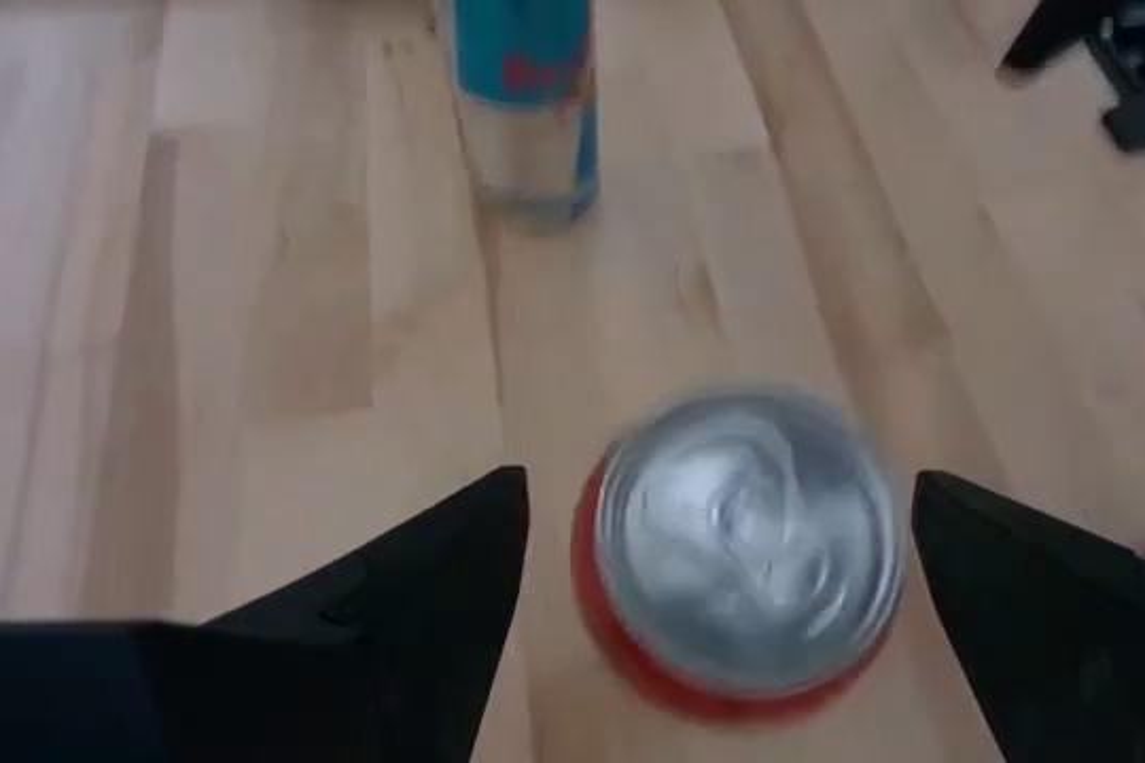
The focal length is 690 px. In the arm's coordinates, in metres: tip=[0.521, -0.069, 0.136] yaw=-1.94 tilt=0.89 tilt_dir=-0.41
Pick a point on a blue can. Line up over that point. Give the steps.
Blue can: pixel (524, 39)
Where the gripper would land: (690, 656)
Error right in the image ~ -0.057 m
Error up in the image ~ 0.167 m
Image right, in the arm's axes = (cos(yaw), sin(yaw)) = (cos(-1.94), sin(-1.94)) = (-0.361, -0.933)
Image up, in the arm's axes = (-sin(yaw), cos(yaw)) = (0.933, -0.361)
Move = error right * image right + error up * image up = -0.057 * (-0.361, -0.933) + 0.167 * (0.933, -0.361) = (0.176, -0.007) m
New position = tip + move = (0.521, -0.069) + (0.176, -0.007) = (0.697, -0.076) m
Distance to move = sqrt(0.176**2 + (-0.007)**2) = 0.176 m
Lined up already (within 0.02 m)? 0.176 >= 0.02, so no
